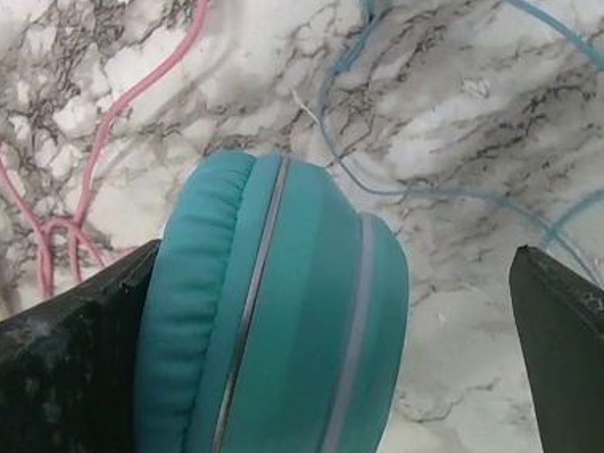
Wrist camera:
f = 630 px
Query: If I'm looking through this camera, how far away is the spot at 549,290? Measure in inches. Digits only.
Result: 4
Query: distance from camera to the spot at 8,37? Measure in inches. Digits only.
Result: 15
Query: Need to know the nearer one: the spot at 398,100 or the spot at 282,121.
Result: spot at 398,100
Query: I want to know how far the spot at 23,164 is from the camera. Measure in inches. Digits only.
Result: 17
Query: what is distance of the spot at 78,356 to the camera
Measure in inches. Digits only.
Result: 4
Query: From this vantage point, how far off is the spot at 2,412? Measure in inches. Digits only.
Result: 3
